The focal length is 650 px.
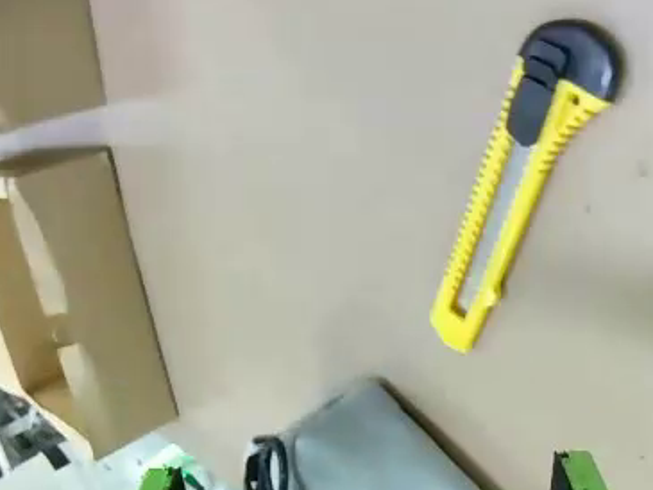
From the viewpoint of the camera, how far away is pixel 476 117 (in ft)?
0.801

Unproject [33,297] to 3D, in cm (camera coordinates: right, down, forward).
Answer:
(-29.8, 4.9, 61.6)

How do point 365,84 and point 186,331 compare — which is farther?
point 186,331

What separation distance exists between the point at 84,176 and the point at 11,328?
242 millimetres

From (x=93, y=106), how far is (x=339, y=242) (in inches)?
9.43

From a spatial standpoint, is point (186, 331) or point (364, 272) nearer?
point (364, 272)

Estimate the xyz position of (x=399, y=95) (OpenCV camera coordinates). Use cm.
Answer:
(3.0, -6.3, 26.7)

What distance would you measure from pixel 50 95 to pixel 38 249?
0.111m

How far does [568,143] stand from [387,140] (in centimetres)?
8.5

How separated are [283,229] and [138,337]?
216mm

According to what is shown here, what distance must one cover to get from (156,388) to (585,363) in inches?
15.09

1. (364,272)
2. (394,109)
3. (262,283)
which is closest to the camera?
(394,109)

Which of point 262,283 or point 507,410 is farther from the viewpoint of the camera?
point 262,283

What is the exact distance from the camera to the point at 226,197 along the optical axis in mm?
383

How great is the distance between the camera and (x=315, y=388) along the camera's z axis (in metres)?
0.378

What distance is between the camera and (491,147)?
0.236 meters

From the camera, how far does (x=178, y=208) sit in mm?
427

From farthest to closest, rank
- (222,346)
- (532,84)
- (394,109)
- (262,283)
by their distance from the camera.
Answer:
(222,346), (262,283), (394,109), (532,84)

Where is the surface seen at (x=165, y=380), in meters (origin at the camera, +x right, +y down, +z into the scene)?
(-0.136, 0.112, 0.530)

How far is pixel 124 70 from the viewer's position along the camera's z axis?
42.2cm

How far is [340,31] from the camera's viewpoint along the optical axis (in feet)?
0.915

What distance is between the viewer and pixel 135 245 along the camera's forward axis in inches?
19.50

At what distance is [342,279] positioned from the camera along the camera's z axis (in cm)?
33.1
